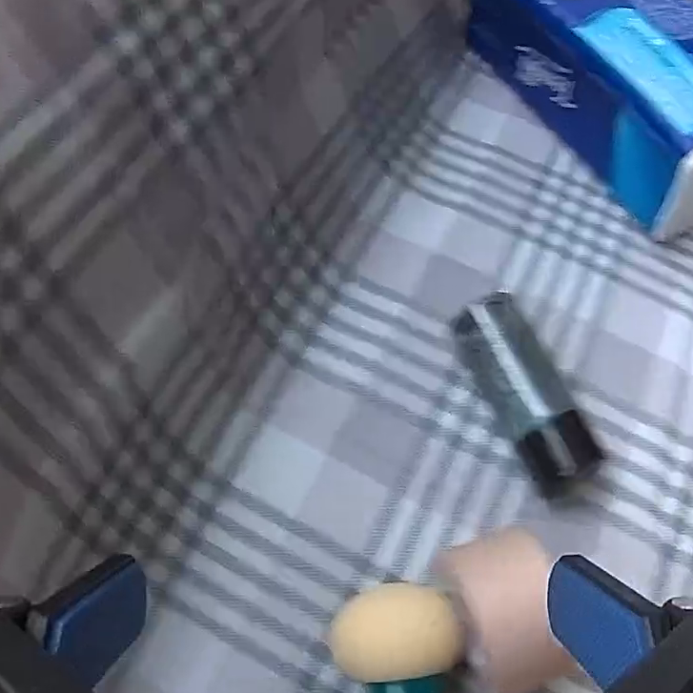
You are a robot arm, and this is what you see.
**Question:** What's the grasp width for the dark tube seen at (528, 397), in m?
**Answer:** 0.025 m

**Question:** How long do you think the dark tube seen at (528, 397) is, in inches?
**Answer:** 2.7 in

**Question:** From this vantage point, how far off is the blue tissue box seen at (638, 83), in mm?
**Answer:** 243 mm

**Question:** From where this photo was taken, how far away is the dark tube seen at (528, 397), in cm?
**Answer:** 22.2 cm

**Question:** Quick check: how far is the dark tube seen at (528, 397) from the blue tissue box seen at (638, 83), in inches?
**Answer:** 5.3 in

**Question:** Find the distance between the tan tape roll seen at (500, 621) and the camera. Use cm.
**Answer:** 17.2 cm

